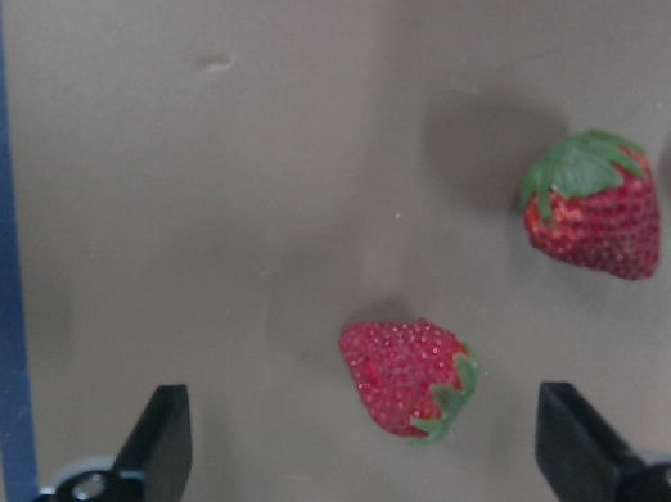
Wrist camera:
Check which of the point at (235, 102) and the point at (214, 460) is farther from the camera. the point at (214, 460)
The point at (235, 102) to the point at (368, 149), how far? 1.3 inches
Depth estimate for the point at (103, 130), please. 5.4 inches
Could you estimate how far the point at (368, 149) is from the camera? 5.9 inches
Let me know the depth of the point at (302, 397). 7.0 inches
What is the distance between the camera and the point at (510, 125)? 6.0 inches
